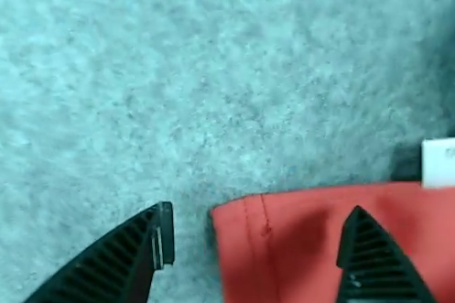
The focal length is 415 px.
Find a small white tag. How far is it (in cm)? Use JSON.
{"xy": [451, 161], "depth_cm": 12.6}
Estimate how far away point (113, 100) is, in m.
0.13
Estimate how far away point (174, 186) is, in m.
0.14
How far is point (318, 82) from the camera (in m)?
0.12
